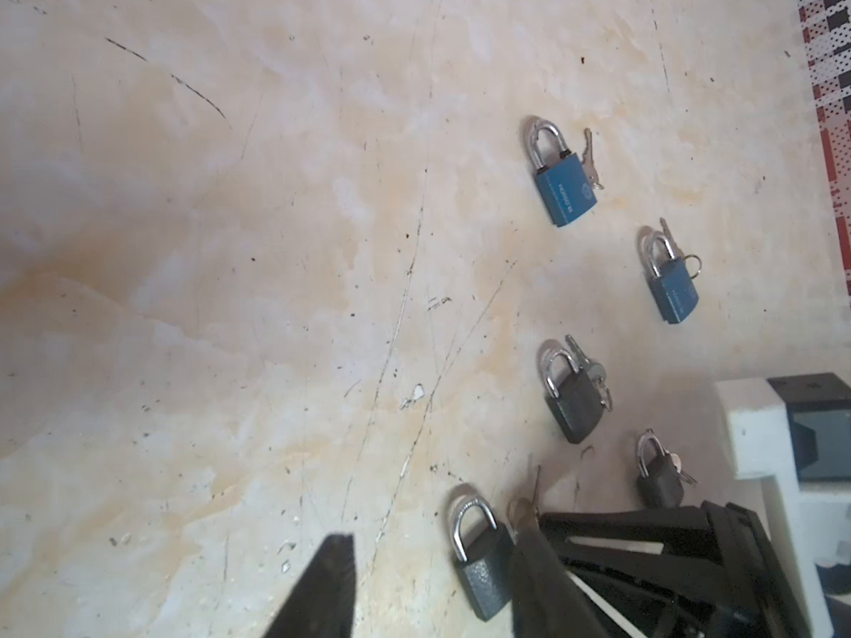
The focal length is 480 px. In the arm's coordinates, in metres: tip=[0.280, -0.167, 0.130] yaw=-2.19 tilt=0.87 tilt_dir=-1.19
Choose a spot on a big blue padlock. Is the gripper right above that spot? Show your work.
Big blue padlock: pixel (561, 181)
Where the gripper would land: (263, 488)
Offset right in the image ≈ 0.164 m
Offset up in the image ≈ 0.157 m
Image right, in the arm's axes = (cos(yaw), sin(yaw)) = (cos(-2.19), sin(-2.19)) = (-0.580, -0.814)
Image up, in the arm's axes = (-sin(yaw), cos(yaw)) = (0.814, -0.580)
Move = offset right × image right + offset up × image up = 0.164 × (-0.580, -0.814) + 0.157 × (0.814, -0.580) = (0.033, -0.225) m
Goal = tip + move = (0.280, -0.167) + (0.033, -0.225) = (0.313, -0.392) m
Distance to move = √(0.033² + (-0.225)²) = 0.227 m
Lined up (within 0.02 m)? 0.227 ≥ 0.02, so no
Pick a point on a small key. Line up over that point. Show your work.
Small key: pixel (590, 365)
Where the gripper would land: (263, 488)
Offset right in the image ≈ 0.199 m
Offset up in the image ≈ 0.053 m
Image right, in the arm's axes = (cos(yaw), sin(yaw)) = (cos(-2.19), sin(-2.19)) = (-0.580, -0.814)
Image up, in the arm's axes = (-sin(yaw), cos(yaw)) = (0.814, -0.580)
Move = offset right × image right + offset up × image up = 0.199 × (-0.580, -0.814) + 0.053 × (0.814, -0.580) = (-0.072, -0.193) m
Goal = tip + move = (0.280, -0.167) + (-0.072, -0.193) = (0.208, -0.360) m
Distance to move = √((-0.072)² + (-0.193)²) = 0.206 m
Lined up to begin with (within 0.02 m)? 0.206 ≥ 0.02, so no
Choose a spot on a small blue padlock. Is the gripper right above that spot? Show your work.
Small blue padlock: pixel (671, 282)
Where the gripper would land: (263, 488)
Offset right in the image ≈ 0.278 m
Offset up in the image ≈ 0.112 m
Image right, in the arm's axes = (cos(yaw), sin(yaw)) = (cos(-2.19), sin(-2.19)) = (-0.580, -0.814)
Image up, in the arm's axes = (-sin(yaw), cos(yaw)) = (0.814, -0.580)
Move = offset right × image right + offset up × image up = 0.278 × (-0.580, -0.814) + 0.112 × (0.814, -0.580) = (-0.070, -0.291) m
Goal = tip + move = (0.280, -0.167) + (-0.070, -0.291) = (0.210, -0.458) m
Distance to move = √((-0.070)² + (-0.291)²) = 0.299 m
Lined up (within 0.02 m)? 0.299 ≥ 0.02, so no
